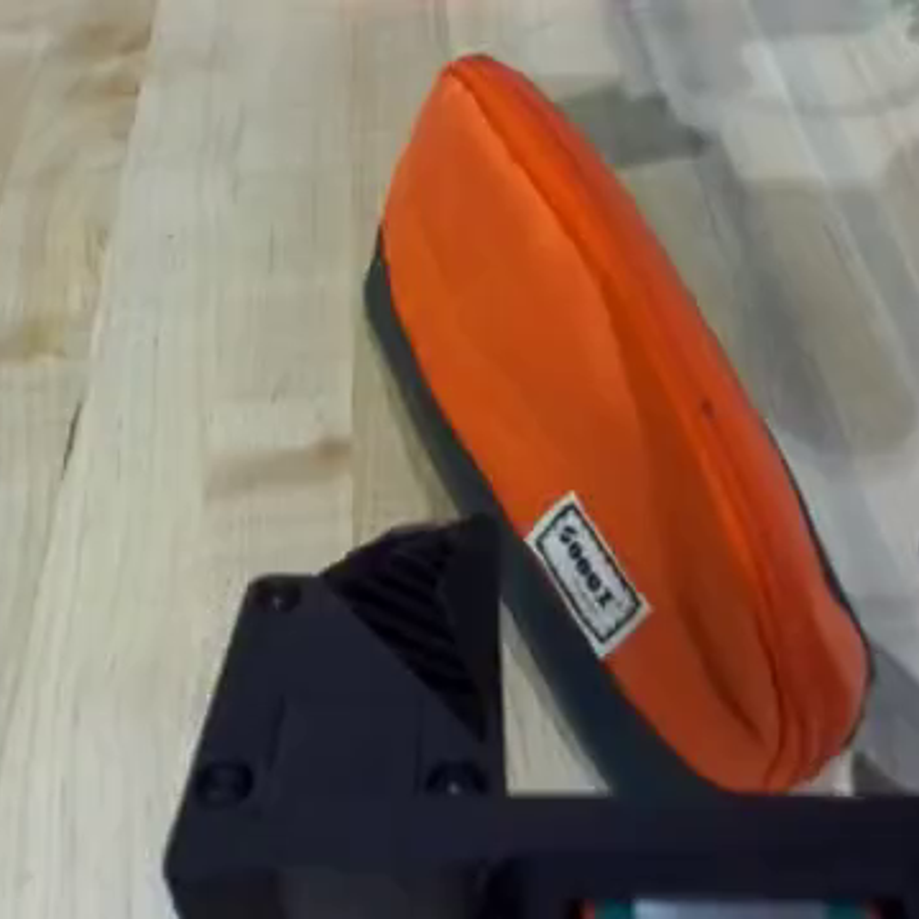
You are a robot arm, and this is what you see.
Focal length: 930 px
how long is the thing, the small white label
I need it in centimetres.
3.6 centimeters
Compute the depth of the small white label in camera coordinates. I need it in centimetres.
22.6 centimeters
